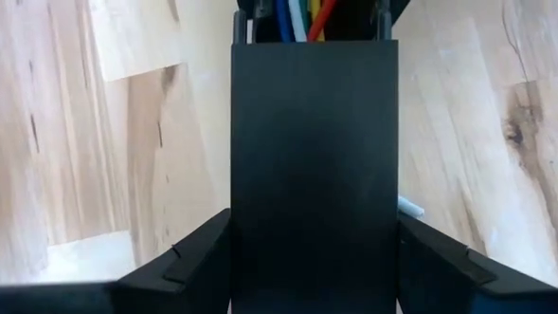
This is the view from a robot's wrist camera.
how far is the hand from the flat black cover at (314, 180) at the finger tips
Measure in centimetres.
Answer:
2.6cm.
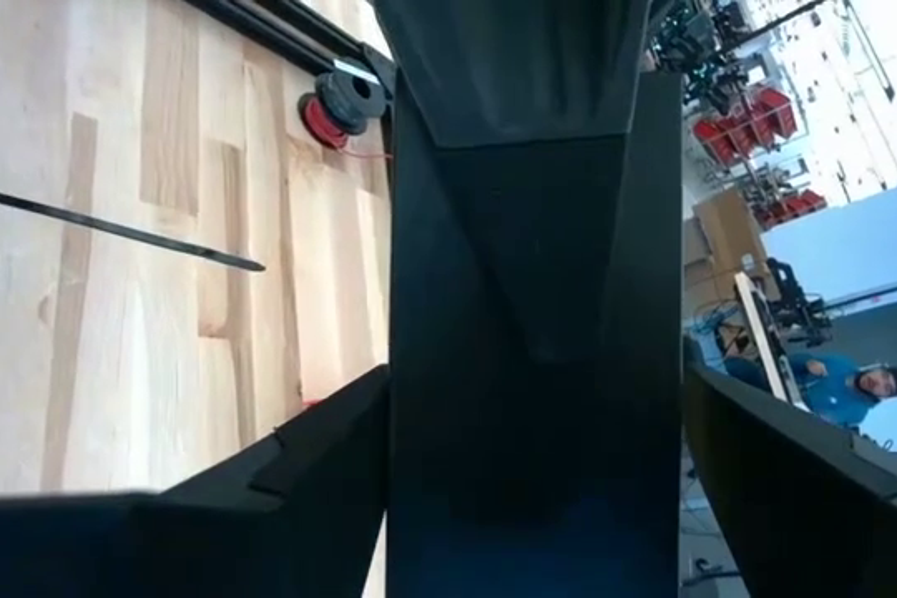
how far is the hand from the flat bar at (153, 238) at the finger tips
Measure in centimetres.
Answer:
40.1cm.
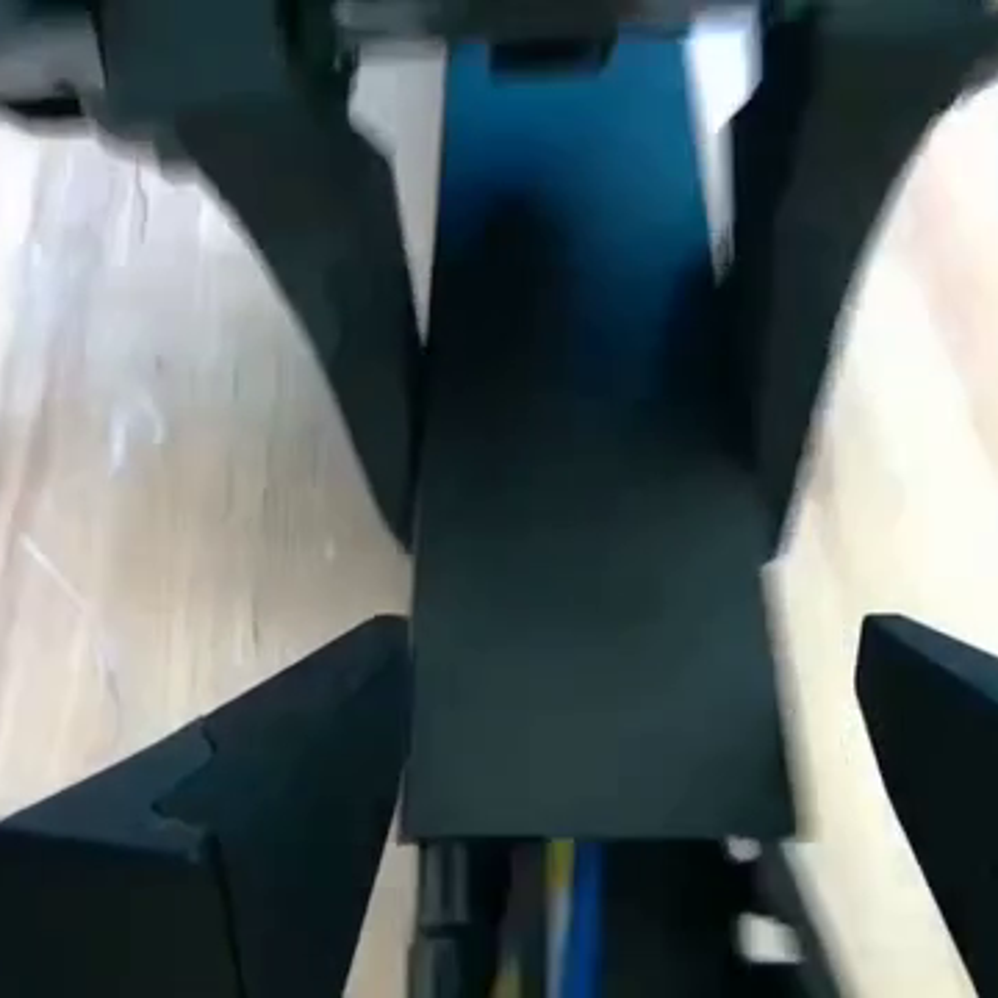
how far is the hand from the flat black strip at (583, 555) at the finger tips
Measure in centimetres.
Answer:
2.0cm.
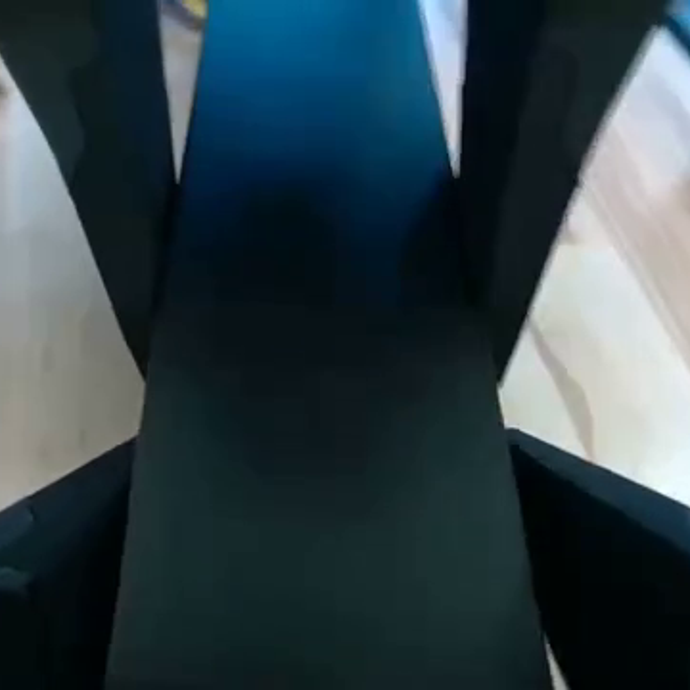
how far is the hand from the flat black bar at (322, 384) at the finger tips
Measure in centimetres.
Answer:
3.0cm.
